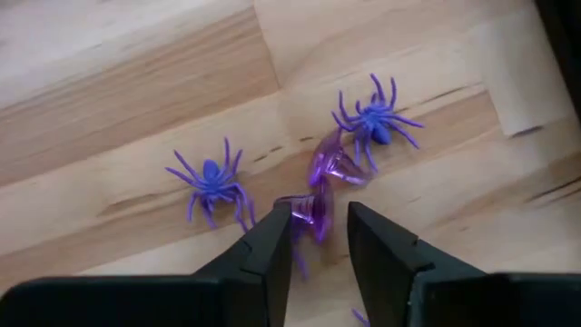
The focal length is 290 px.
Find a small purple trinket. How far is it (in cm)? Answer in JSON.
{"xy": [331, 163], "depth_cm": 11.3}
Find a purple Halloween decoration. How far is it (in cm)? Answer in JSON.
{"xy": [216, 187], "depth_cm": 11.5}
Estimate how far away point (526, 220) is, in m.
0.11
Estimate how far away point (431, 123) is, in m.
0.11
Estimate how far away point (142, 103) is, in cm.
12.0
